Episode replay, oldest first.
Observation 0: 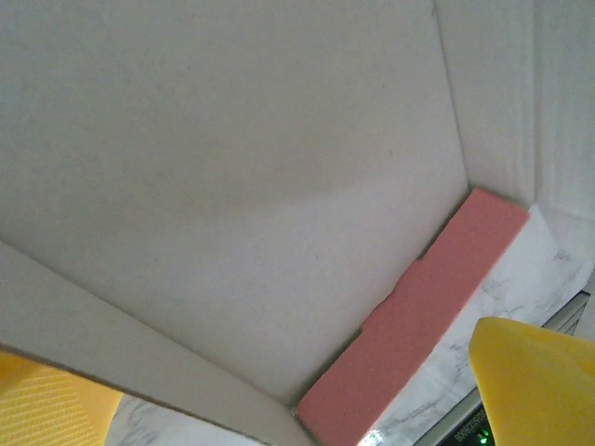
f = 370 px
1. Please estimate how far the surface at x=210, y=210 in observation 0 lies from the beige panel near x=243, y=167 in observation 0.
1.4 centimeters
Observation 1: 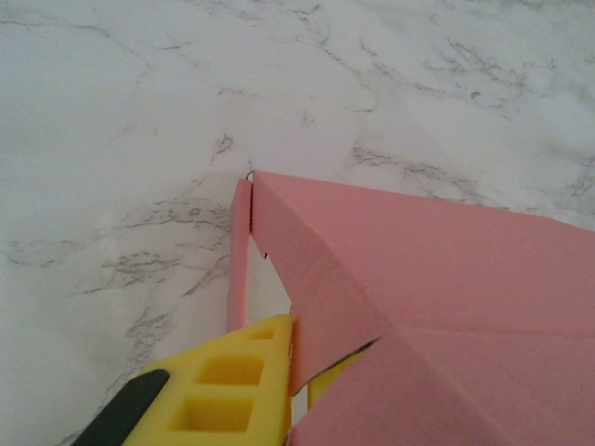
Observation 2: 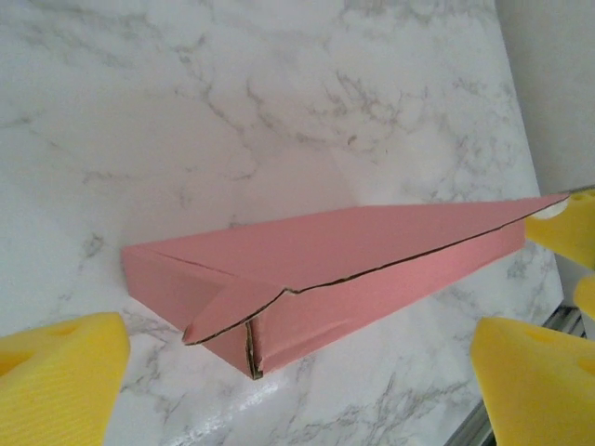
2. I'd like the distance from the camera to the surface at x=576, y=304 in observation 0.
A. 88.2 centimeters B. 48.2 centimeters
B
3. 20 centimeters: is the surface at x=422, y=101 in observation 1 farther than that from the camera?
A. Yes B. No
A
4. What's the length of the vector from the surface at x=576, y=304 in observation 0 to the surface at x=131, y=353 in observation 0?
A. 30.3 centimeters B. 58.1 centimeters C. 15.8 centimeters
B
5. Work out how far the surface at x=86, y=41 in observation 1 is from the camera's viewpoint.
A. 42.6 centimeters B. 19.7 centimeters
B
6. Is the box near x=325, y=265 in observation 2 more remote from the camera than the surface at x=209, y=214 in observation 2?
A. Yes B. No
B
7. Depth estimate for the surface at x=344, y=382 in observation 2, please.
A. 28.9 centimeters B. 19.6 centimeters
A
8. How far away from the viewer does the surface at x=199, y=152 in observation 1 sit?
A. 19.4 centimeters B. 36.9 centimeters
A
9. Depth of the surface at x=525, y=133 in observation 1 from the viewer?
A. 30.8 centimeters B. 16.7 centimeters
A
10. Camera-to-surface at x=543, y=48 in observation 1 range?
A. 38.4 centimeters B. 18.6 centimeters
A
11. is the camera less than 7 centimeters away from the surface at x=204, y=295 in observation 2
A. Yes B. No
B
